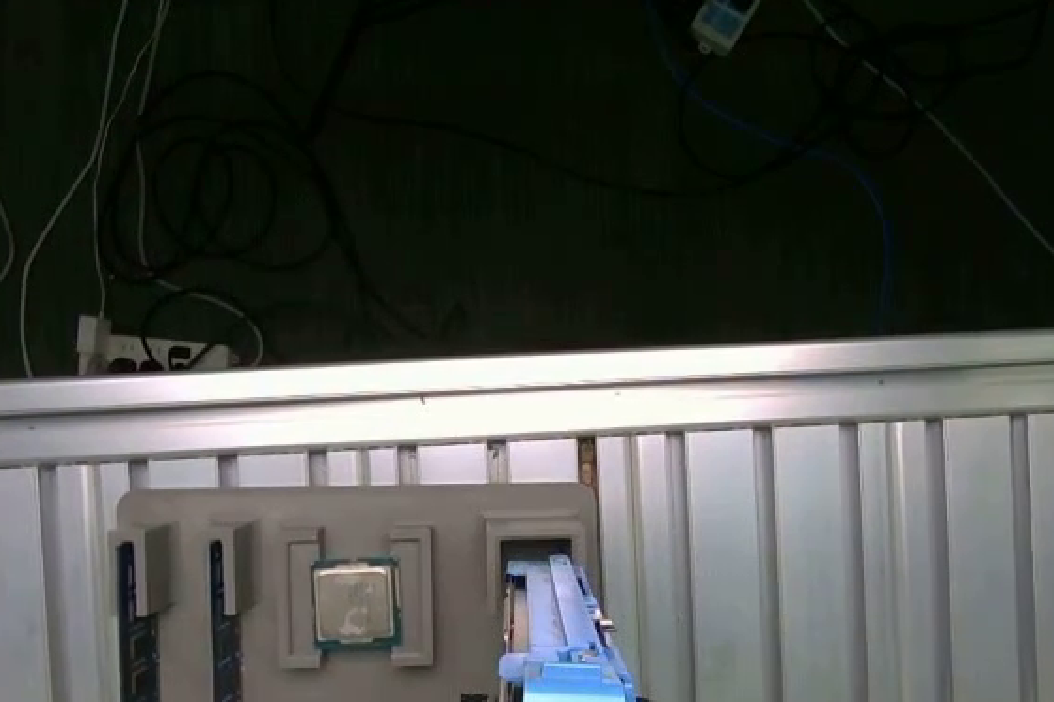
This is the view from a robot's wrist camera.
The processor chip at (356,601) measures 3.4 centimeters across.
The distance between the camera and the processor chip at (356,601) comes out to 31.1 centimeters.
